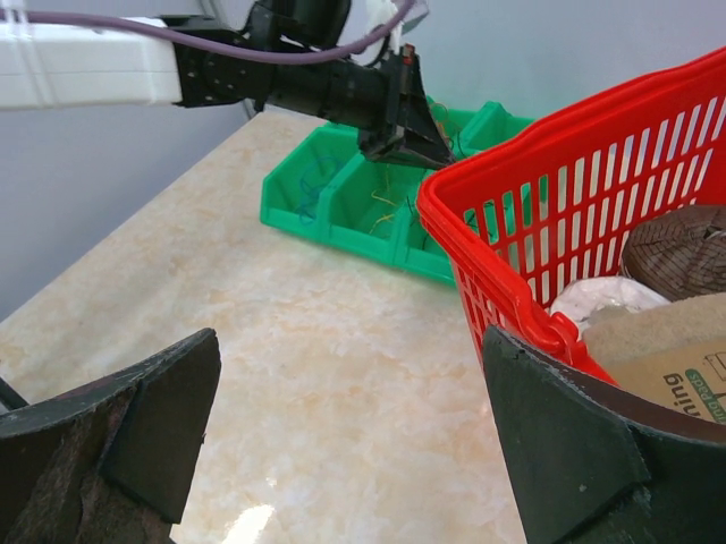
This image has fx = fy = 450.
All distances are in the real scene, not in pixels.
Question: If I drew a straight line from point (x=89, y=333) to point (x=171, y=197), how long would it be? No need to be exact.
Answer: 31 cm

Question: Which is at a greater distance from the camera, point (x=684, y=96) or point (x=89, y=333)?
Answer: point (x=89, y=333)

Question: I'd like the distance from the camera to point (x=171, y=197). No need to be exact.
Answer: 83 cm

Question: How far back from the lens is point (x=380, y=139)? No need to be exact.
Answer: 43 cm

Question: Answer this for the image: point (x=594, y=23) closer to the camera than point (x=694, y=85)? Answer yes or no.
Answer: no

Question: how far apart point (x=109, y=404) and point (x=380, y=139)
No need to be exact.
Answer: 39 cm

